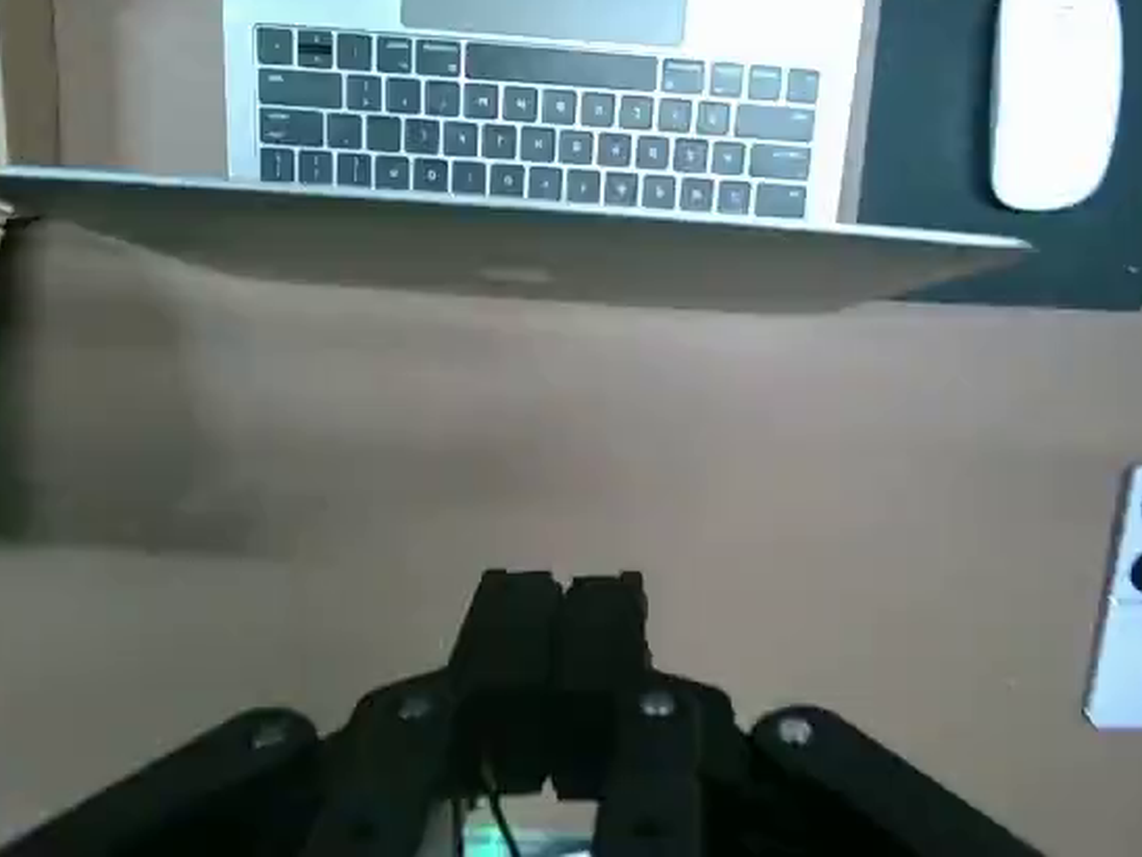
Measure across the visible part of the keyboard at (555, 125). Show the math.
Actual size ~ 27.2 cm
Endpoints: (259, 101), (810, 146)
Size in the image = sqrt((810 - 259)**2 + (146 - 101)**2) = 553 px
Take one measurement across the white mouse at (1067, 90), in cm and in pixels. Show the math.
Actual size ~ 5.9 cm
Endpoints: (992, 90), (1120, 90)
Size in the image = 1120 - 992 = 128 px
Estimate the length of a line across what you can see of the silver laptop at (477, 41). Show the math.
Actual size ~ 30.6 cm
Endpoints: (226, 41), (857, 41)
Size in the image = 857 - 226 = 631 px
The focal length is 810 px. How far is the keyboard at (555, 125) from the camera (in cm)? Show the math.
Depth = focal length * actual size / size in the image = 810 * 27.2 / 553 = 39.8 cm
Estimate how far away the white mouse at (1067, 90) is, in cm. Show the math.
Depth = focal length * actual size / size in the image = 810 * 5.9 / 128 = 37.3 cm
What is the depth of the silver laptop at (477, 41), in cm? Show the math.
Depth = focal length * actual size / size in the image = 810 * 30.6 / 631 = 39.3 cm
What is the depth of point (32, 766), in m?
0.477
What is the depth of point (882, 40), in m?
0.397
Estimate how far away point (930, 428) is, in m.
0.443
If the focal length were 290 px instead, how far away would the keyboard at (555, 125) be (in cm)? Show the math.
Depth = focal length * actual size / size in the image = 290 * 27.2 / 553 = 14.3 cm
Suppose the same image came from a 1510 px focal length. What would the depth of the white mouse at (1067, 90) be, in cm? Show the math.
Depth = focal length * actual size / size in the image = 1510 * 5.9 / 128 = 69.6 cm
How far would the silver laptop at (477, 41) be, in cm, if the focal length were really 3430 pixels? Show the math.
Depth = focal length * actual size / size in the image = 3430 * 30.6 / 631 = 166.3 cm
